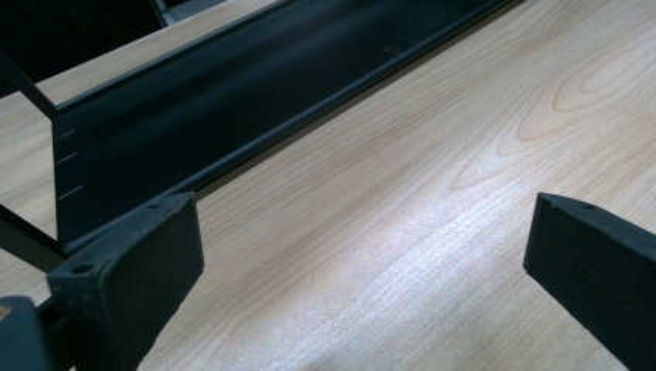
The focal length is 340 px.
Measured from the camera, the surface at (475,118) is 10 inches away.
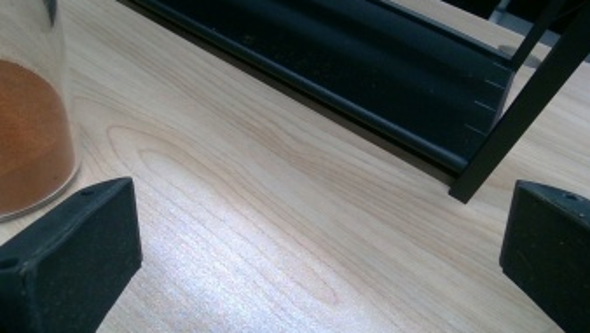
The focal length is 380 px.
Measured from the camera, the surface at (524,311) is 8 inches away.
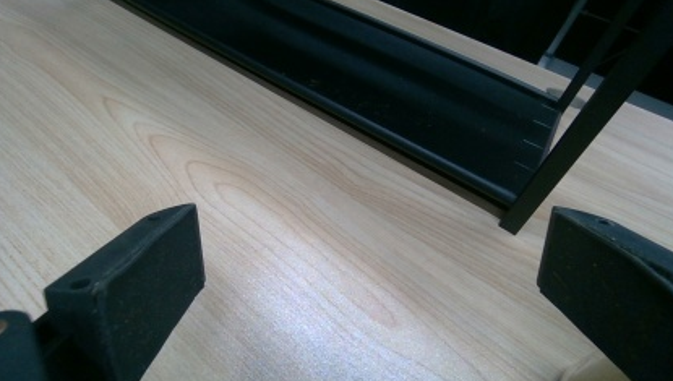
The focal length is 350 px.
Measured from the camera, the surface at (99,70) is 12 inches away.
